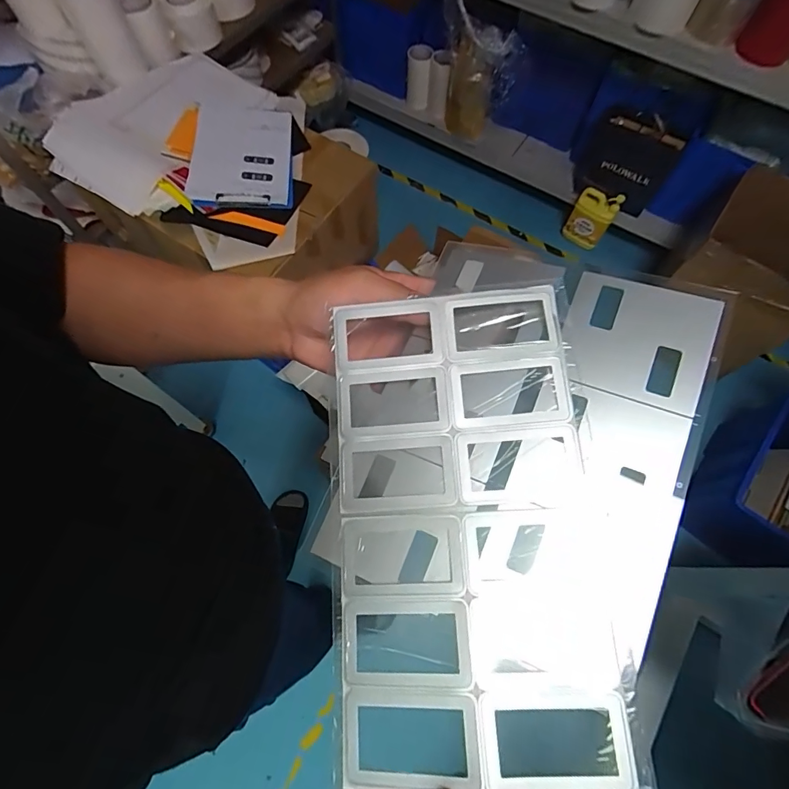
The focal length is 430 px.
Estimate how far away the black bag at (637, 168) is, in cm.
150.8
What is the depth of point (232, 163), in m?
0.995
